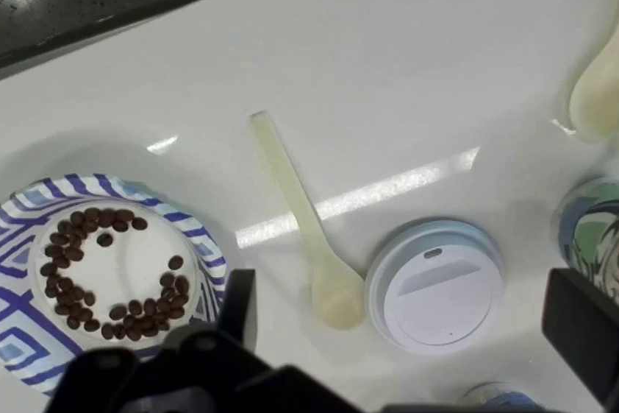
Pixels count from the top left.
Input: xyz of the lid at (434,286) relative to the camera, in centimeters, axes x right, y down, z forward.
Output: (8.0, 4.1, 32.7)
